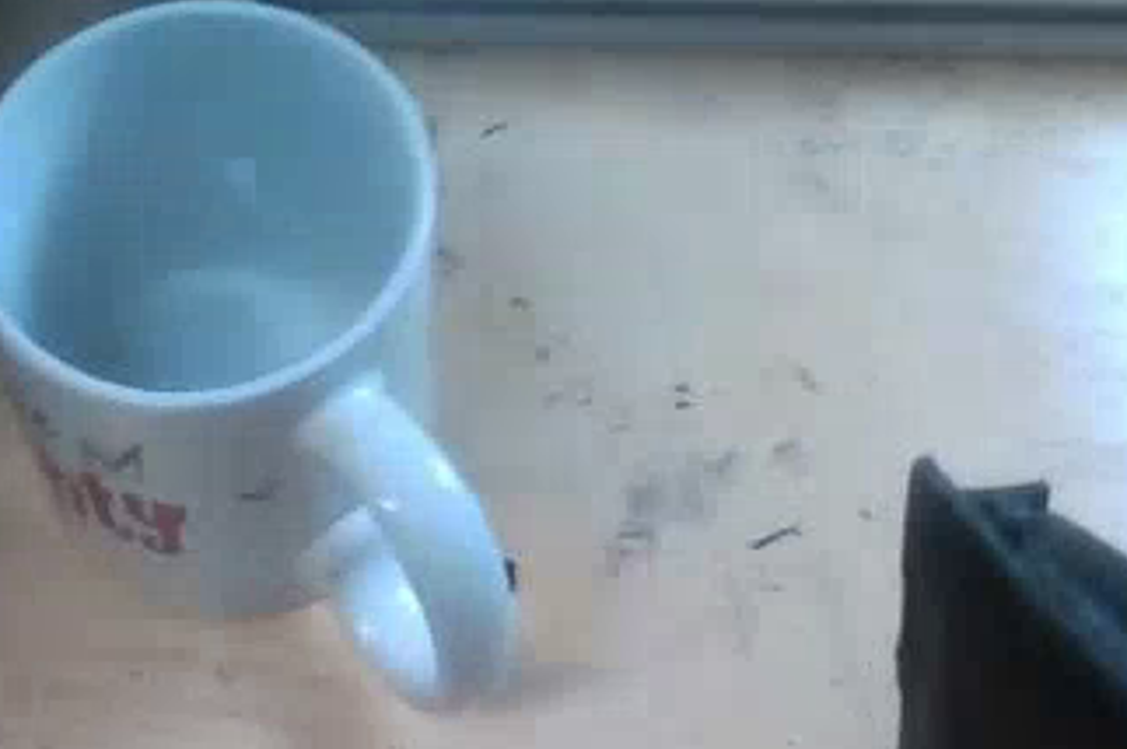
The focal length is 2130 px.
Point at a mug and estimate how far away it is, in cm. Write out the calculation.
Pixel: (187, 285)
Endpoints: (156, 9), (273, 610)
Apparent size = sqrt((273 - 156)^2 + (610 - 9)^2) = 612 px
Real size ≈ 11.7 cm
Depth = focal length * real size / apparent size = 2130 * 11.7 / 612 = 40.7 cm
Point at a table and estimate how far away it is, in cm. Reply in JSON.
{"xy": [817, 390], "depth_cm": 43.3}
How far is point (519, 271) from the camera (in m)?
0.452
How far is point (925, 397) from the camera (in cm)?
43.1
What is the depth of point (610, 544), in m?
0.419
